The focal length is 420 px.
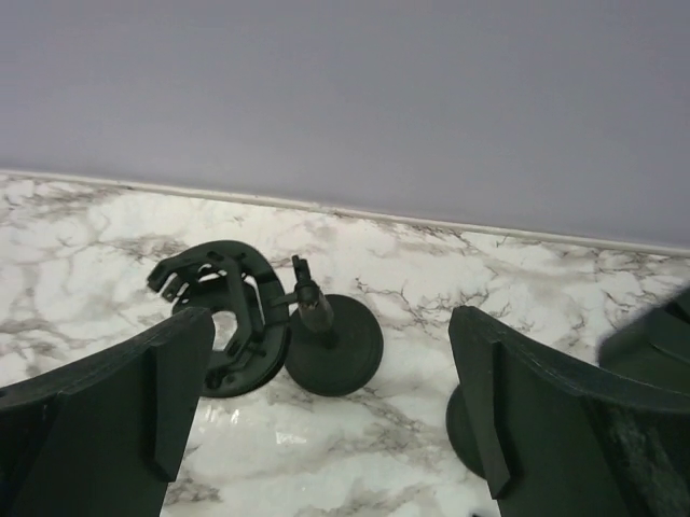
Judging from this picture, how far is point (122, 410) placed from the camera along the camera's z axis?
8.9 cm

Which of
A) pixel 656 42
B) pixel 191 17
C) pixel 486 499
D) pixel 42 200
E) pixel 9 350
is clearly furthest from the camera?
pixel 42 200

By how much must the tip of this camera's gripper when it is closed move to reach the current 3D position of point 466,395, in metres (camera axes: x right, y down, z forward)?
(0.043, 0.023, -0.017)

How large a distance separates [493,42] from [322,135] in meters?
0.179

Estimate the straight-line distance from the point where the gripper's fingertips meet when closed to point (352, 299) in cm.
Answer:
31.6

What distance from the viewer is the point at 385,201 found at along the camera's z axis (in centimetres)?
50.9

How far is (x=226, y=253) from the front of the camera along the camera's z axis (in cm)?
28.1

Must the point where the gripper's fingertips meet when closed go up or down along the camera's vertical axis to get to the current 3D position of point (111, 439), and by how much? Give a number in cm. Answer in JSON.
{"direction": "down", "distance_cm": 1.7}

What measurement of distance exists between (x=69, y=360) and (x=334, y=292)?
31.1 cm

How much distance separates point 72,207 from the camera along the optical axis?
0.555 meters

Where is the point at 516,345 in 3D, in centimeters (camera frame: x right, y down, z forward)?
(4.1, 2.0, 10.1)

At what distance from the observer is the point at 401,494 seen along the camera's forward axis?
403mm

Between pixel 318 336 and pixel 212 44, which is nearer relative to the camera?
pixel 212 44

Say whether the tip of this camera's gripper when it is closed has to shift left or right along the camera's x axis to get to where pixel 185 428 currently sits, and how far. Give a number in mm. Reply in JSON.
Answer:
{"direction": "left", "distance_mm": 42}

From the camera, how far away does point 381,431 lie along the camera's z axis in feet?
1.395

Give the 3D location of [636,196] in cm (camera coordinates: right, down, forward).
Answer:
(28.8, -6.4, 41.7)

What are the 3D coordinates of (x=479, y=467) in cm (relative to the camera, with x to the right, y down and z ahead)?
(12.5, 19.8, 40.1)

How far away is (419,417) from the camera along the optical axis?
1.403ft

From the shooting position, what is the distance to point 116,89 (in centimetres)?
40.4

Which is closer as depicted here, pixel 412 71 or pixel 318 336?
pixel 412 71

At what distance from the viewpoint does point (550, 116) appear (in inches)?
13.51

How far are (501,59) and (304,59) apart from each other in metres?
0.150

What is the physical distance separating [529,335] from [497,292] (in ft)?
0.186

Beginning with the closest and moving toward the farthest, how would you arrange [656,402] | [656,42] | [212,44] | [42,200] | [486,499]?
[656,402]
[656,42]
[212,44]
[486,499]
[42,200]

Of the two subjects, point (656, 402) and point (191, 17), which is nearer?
point (656, 402)

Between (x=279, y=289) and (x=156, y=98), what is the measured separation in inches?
9.99

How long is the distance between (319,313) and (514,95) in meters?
0.231
